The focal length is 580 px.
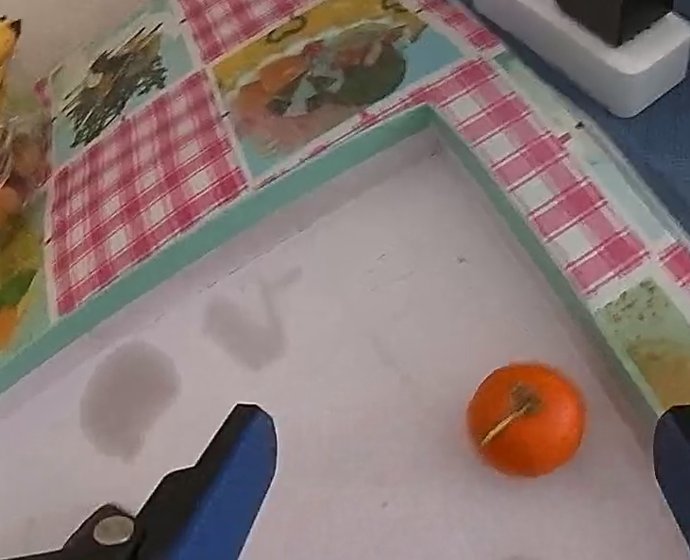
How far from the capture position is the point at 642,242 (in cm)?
19.9

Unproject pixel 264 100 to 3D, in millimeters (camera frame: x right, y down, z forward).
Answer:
(-44, -92, 291)

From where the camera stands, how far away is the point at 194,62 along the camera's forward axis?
340 millimetres

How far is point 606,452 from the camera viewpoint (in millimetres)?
171

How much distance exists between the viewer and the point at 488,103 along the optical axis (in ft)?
0.786

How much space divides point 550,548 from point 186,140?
0.848 feet

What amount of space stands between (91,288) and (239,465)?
0.694 feet

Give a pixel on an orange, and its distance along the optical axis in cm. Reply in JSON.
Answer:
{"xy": [527, 420], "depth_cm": 15.7}

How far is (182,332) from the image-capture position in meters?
0.245

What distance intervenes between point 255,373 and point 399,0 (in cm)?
21.9

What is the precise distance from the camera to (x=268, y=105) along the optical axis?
11.27 inches

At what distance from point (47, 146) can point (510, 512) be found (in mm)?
365

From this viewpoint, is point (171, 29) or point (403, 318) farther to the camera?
point (171, 29)

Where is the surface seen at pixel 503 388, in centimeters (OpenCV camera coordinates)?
(4.6, 3.2, 16.4)

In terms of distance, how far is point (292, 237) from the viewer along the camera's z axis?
0.245m

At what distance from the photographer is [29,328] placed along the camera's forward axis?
0.924ft

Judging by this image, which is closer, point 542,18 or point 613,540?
point 613,540

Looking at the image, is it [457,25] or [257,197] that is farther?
[457,25]
